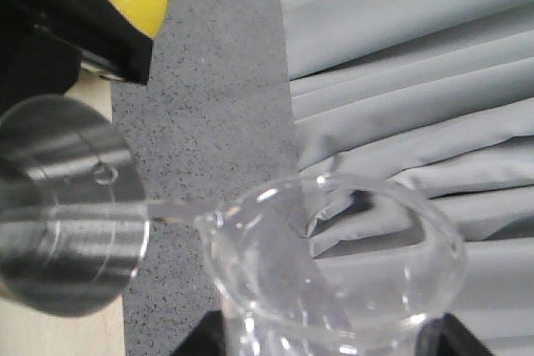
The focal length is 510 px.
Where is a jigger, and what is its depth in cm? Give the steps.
Position in the image: (64, 223)
Edge pixels: (73, 99), (73, 316)
Size in pixels = 316 − 99 = 217 px
True size ≈ 4.4 cm
Distance = focal length × true size ÷ size in pixels = 510 × 4.4 ÷ 217 = 10.3 cm
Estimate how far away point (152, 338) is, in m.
0.35
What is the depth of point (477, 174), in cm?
54.2
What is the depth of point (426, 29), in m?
0.61
